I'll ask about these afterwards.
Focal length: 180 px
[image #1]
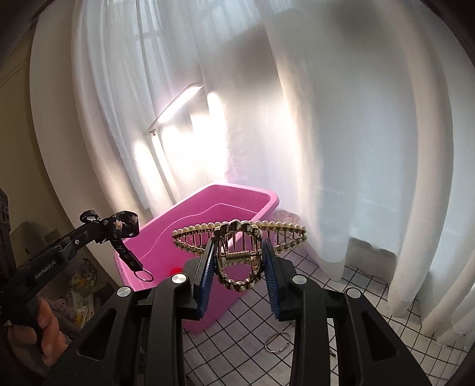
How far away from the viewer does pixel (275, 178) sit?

around 47.9 centimeters

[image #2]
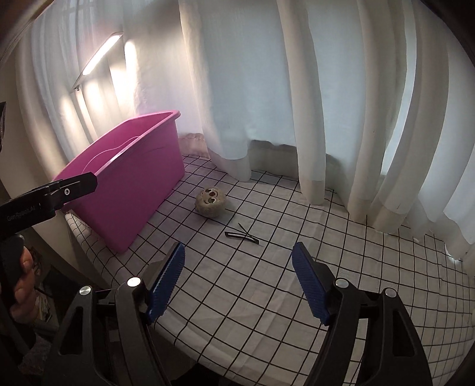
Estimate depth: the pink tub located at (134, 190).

around 33.3 centimeters

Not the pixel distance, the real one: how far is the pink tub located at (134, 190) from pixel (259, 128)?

around 32.3 centimeters

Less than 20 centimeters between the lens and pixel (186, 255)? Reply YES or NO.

NO

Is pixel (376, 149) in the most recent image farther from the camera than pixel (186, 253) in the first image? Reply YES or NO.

NO

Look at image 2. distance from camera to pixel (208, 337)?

around 22.3 centimeters

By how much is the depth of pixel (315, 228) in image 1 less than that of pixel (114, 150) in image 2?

11.9 centimeters

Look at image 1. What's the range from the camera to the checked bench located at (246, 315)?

around 35.3 centimeters

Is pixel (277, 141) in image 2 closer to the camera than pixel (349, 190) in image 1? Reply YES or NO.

NO

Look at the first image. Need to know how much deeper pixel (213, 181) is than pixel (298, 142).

around 38.1 centimeters

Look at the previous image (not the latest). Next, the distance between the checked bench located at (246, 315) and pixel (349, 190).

around 33.4 centimeters

